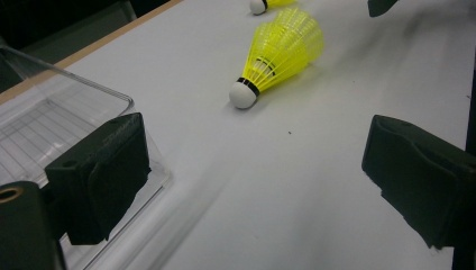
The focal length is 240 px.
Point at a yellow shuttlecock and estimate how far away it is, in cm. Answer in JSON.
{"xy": [286, 43], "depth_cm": 24.2}
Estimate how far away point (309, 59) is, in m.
0.258
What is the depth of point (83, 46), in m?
1.579
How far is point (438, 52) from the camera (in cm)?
26.3
